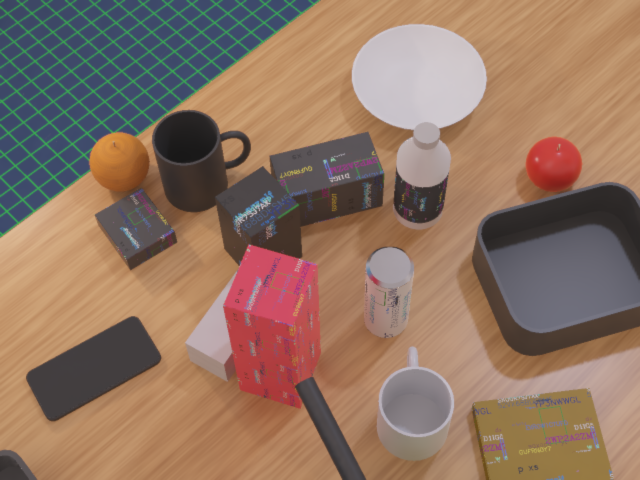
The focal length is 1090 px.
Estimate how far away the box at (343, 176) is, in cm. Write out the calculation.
Actual size: about 12.0 cm
Endpoints: (286, 190), (381, 167)
Size in pixels = sqrt((381 - 286)^2 + (190 - 167)^2) = 98 px
Distance = focal length * actual size / size in pixels = 1090 * 12.0 / 98 = 133.5 cm
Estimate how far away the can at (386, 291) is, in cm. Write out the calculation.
Actual size: about 5.0 cm
Endpoints: (365, 290), (410, 293)
Size in pixels = sqrt((410 - 365)^2 + (293 - 290)^2) = 45 px
Distance = focal length * actual size / size in pixels = 1090 * 5.0 / 45 = 121.1 cm
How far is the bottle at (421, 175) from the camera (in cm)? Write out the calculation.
Actual size: about 6.0 cm
Endpoints: (396, 173), (447, 178)
Size in pixels = sqrt((447 - 396)^2 + (178 - 173)^2) = 51 px
Distance = focal length * actual size / size in pixels = 1090 * 6.0 / 51 = 128.2 cm
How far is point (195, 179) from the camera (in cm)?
133.1
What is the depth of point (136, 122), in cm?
248.8
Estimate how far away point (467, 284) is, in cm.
133.5
